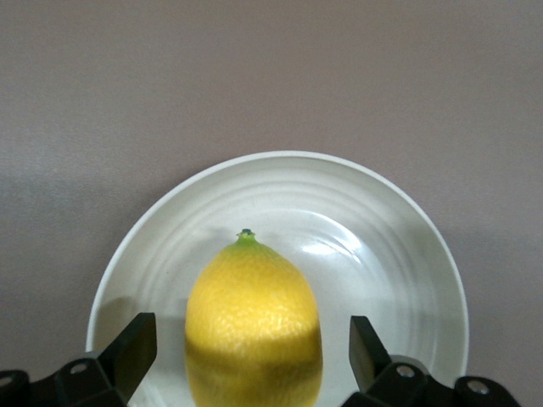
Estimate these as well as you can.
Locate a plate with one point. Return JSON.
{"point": [382, 271]}
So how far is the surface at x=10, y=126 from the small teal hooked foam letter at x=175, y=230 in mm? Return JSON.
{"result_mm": null}
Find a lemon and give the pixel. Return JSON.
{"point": [254, 315]}
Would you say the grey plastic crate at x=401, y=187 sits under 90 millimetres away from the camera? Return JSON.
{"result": null}
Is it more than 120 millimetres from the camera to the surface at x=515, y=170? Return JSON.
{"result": true}
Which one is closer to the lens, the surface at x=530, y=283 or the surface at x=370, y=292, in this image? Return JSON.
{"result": "surface at x=370, y=292"}
